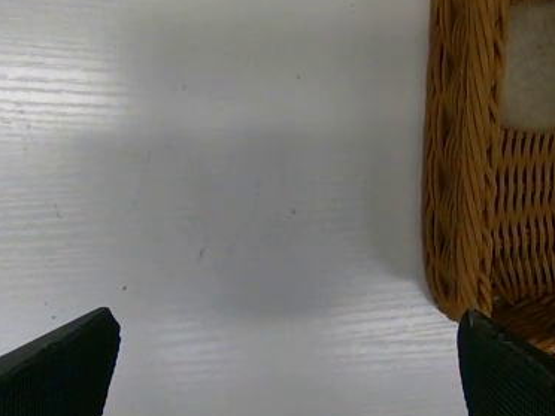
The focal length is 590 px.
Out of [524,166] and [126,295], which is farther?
[524,166]

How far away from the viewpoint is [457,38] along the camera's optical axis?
266 millimetres

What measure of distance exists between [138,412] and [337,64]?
204 mm

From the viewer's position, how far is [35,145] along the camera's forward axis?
0.268 metres

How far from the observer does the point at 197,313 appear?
29.8cm

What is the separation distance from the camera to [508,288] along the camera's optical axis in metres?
0.325

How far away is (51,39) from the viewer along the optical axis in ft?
0.856

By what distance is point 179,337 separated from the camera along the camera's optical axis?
0.981 feet

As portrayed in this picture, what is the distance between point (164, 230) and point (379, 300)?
12.2 centimetres

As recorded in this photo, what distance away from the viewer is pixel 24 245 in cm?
27.5

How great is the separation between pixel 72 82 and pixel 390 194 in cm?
16.2

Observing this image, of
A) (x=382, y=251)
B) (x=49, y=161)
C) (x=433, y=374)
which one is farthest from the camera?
(x=433, y=374)

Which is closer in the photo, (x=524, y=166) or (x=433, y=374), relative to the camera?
(x=524, y=166)

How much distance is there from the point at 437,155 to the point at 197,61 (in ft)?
0.405

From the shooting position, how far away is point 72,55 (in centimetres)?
26.4

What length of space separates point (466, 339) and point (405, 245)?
18.4 centimetres

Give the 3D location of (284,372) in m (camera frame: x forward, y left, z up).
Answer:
(0.315, -0.004, -0.090)

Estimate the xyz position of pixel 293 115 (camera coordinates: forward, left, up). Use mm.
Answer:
(289, -8, 44)

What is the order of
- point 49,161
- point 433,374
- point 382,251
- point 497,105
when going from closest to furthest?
point 497,105, point 49,161, point 382,251, point 433,374

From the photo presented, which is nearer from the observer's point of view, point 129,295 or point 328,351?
point 129,295

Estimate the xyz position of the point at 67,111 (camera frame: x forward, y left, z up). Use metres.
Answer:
(0.268, 0.093, 0.042)

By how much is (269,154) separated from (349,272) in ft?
0.252

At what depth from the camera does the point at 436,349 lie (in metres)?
0.332
